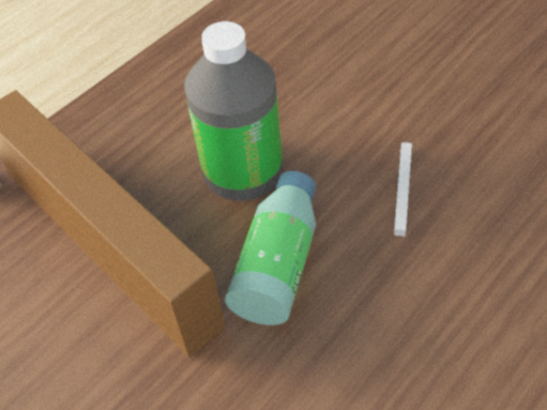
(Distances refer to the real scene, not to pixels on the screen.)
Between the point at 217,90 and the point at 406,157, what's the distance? approximately 0.183 metres
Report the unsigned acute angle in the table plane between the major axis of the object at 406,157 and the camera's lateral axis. approximately 81 deg
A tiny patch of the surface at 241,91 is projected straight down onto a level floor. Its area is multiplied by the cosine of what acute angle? approximately 54 deg
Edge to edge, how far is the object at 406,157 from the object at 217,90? approximately 0.098 metres
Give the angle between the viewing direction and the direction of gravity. approximately 37 deg
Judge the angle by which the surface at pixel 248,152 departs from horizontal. approximately 90 deg
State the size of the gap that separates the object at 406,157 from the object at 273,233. approximately 0.063 metres
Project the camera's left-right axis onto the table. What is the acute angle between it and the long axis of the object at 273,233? approximately 74 deg
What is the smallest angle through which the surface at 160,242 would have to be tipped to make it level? approximately 0 deg
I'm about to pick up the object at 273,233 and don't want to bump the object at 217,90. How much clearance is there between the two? approximately 0.012 metres
